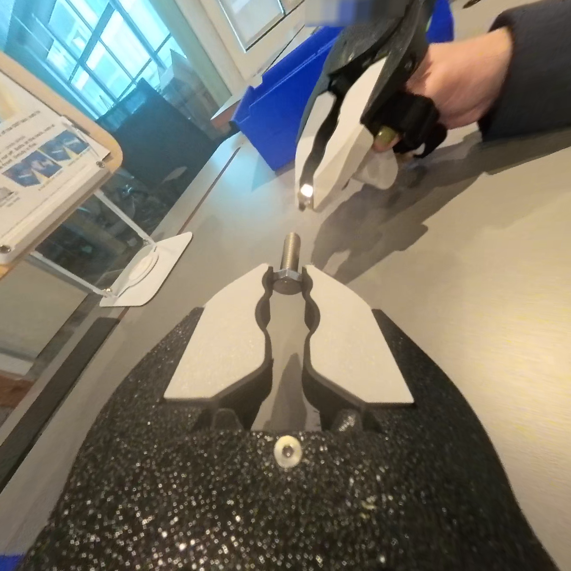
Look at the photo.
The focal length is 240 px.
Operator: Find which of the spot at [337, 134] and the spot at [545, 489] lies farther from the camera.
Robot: spot at [337, 134]
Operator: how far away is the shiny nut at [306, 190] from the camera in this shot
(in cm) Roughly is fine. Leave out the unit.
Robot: 18
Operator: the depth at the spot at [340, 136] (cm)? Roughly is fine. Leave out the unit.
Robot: 15
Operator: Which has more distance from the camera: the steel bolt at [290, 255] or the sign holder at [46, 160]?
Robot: sign holder
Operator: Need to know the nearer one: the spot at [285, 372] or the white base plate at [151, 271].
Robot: spot at [285, 372]
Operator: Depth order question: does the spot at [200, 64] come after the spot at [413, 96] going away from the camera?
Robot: Yes.
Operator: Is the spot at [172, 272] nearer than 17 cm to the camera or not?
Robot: No.
